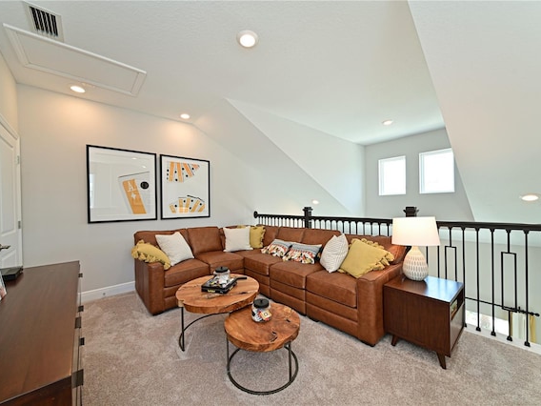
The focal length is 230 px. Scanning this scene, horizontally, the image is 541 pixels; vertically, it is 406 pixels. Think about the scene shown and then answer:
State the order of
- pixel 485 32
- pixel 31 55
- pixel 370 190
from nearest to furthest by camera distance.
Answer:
pixel 485 32 → pixel 31 55 → pixel 370 190

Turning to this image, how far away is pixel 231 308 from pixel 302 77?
243 cm

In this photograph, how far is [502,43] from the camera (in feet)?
5.28

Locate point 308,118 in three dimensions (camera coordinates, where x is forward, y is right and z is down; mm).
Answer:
(3773, 610, -1359)

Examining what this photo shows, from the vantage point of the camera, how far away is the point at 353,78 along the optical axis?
8.54 ft

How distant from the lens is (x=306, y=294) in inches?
100

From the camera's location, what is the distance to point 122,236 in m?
3.34

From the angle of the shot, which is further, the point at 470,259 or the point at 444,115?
the point at 470,259

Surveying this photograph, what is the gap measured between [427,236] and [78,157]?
409 centimetres

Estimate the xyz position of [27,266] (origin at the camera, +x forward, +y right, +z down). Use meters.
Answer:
(2.67, -2.80, 0.73)

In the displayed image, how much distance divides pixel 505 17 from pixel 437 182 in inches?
144

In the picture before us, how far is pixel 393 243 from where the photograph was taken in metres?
2.15

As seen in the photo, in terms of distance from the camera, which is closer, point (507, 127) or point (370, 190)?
point (507, 127)

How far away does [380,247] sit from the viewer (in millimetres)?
2471

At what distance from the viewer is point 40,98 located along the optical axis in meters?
2.79

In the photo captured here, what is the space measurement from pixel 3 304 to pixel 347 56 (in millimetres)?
3007

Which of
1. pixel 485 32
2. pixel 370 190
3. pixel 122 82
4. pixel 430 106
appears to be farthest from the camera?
pixel 370 190

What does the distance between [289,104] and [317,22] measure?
4.77 feet

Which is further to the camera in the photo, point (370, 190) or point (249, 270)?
point (370, 190)

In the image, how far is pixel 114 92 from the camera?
116 inches

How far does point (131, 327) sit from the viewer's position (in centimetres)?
240

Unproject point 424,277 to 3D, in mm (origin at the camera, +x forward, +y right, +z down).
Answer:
(2153, 1415, 688)

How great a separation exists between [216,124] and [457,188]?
4.43 m
